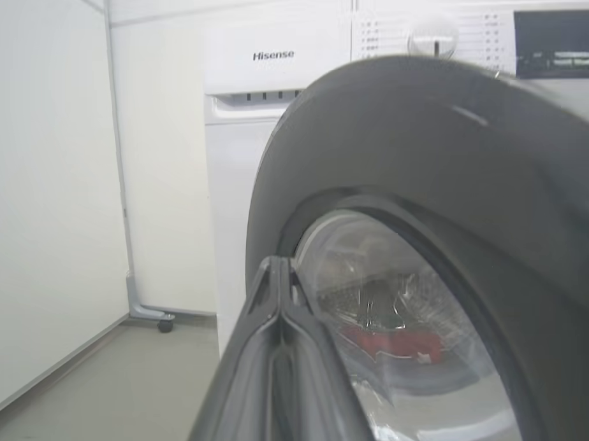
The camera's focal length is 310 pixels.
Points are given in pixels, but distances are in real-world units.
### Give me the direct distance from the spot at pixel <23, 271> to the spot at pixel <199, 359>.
Approx. 57.3 cm

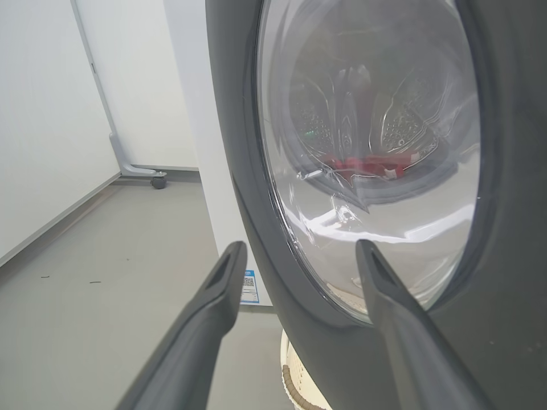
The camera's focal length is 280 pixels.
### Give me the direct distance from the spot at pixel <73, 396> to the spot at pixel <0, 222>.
Approx. 54.8 cm

